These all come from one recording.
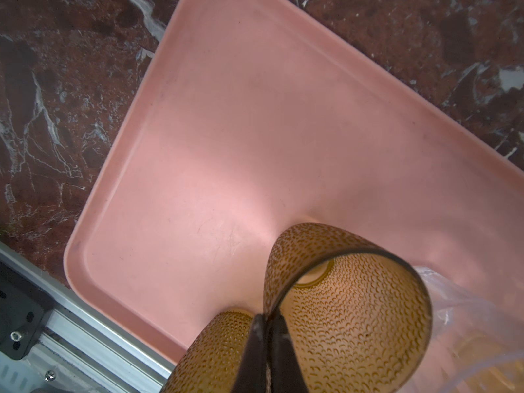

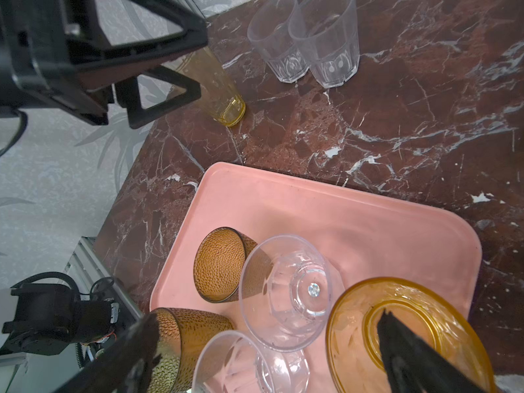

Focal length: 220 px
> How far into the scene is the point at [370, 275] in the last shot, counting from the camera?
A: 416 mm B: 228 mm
B
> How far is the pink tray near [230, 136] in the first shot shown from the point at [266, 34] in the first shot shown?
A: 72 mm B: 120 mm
A
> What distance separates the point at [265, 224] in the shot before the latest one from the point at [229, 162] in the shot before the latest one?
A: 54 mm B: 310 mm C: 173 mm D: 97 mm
A
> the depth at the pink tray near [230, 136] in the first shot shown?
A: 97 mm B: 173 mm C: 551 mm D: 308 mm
B
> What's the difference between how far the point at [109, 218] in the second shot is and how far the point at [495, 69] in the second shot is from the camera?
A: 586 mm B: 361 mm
B
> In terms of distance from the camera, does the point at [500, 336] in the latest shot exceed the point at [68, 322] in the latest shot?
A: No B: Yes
A
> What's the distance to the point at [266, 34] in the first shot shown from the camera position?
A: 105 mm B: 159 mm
B
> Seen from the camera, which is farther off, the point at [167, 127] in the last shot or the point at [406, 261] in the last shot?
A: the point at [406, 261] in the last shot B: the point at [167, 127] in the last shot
B
